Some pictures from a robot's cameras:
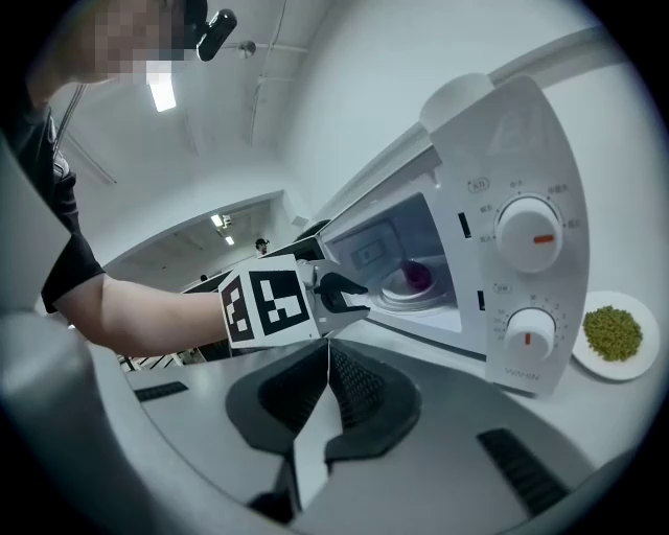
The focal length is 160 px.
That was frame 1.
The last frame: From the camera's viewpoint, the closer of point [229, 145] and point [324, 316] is point [324, 316].
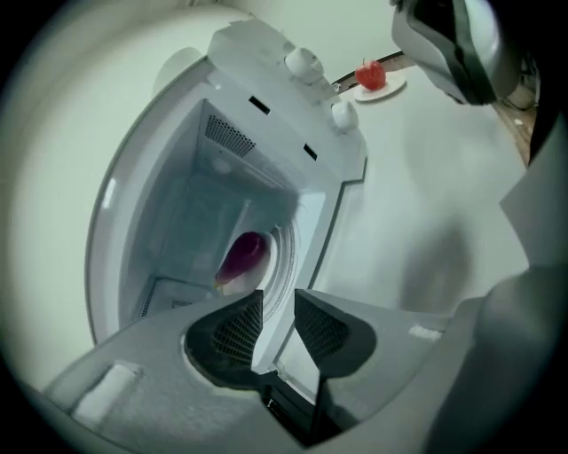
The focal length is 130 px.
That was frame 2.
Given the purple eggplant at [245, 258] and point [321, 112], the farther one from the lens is the purple eggplant at [245, 258].
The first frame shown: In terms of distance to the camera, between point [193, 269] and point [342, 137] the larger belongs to point [193, 269].
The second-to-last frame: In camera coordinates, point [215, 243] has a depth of 15 feet.
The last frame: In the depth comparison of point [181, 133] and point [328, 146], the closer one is point [181, 133].
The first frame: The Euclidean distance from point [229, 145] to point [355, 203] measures 11 feet.
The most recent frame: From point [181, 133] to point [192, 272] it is 1 foot.
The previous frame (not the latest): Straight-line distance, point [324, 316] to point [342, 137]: 6 feet.
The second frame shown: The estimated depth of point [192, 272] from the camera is 1 foot.
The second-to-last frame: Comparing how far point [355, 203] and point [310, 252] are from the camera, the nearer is point [355, 203].
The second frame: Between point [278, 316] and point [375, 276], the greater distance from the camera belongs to point [278, 316].
